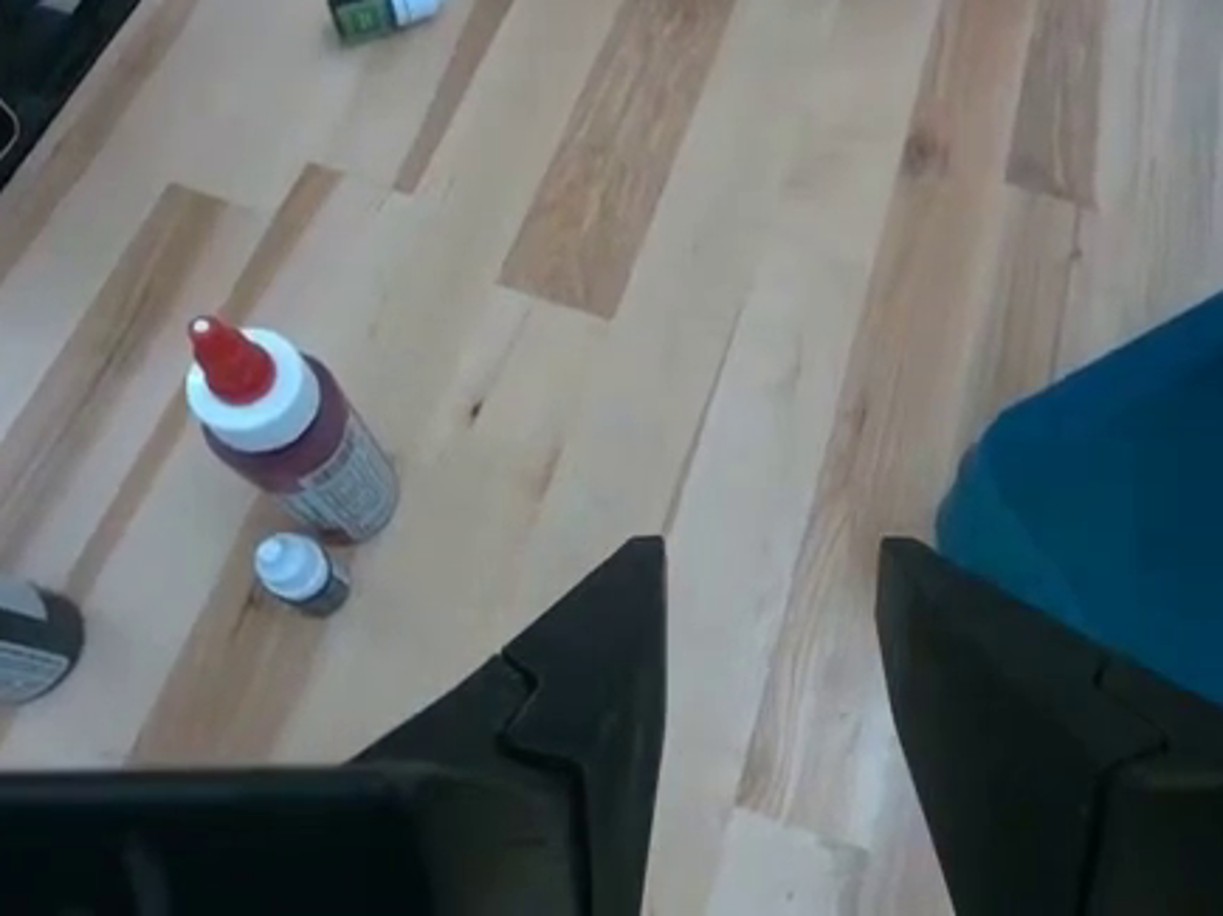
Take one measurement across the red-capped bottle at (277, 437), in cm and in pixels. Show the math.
Actual span ≈ 3.4 cm
Edges: (246, 478), (329, 372)
Apparent span = √((329 - 246)² + (478 - 372)²) = 135 px
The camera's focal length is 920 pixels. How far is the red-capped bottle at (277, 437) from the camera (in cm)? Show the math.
Depth = focal length · actual span / apparent span = 920 · 3.4 / 135 = 23.2 cm
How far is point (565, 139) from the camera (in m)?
0.367
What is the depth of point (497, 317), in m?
0.335
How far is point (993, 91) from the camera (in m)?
0.396
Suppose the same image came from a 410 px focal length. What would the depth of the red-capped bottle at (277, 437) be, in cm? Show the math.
Depth = focal length · actual span / apparent span = 410 · 3.4 / 135 = 10.3 cm
